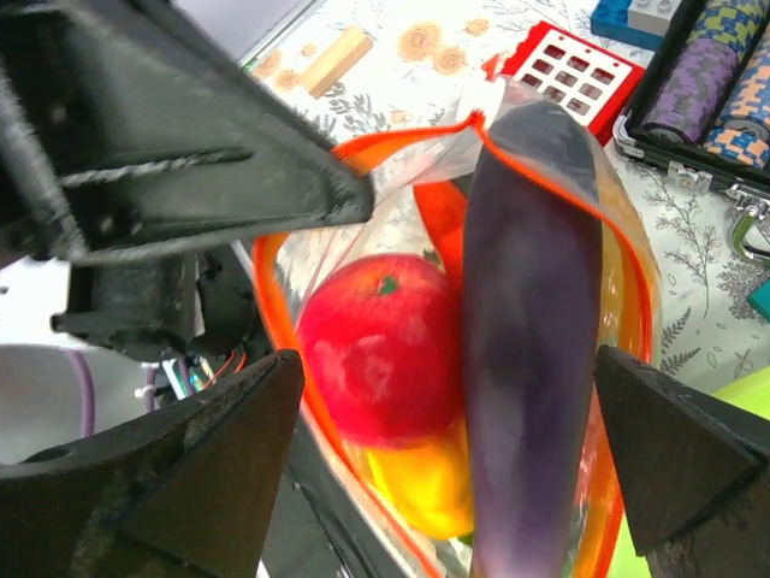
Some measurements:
Tell me how much farther the gripper must advance to line up with the purple eggplant at pixel x=532, y=237. I need it in cm. Roughly is fine. -> The along-axis distance from the fingertips to the purple eggplant at pixel x=532, y=237 works out to 3cm.
For alignment with the red apple at pixel x=379, y=328, what lateral step should the arm take, in cm? Roughly is fine. -> Laterally, the red apple at pixel x=379, y=328 lies away from the gripper tips by 2cm to the left.
So is the purple eggplant at pixel x=532, y=237 left of the fingers, or right of them? -> Relative to my fingers, the purple eggplant at pixel x=532, y=237 is on my right.
Depth of the red apple at pixel x=379, y=328 from the viewer, in cm? Roughly is fine. -> The red apple at pixel x=379, y=328 lies at roughly 18cm from the camera.
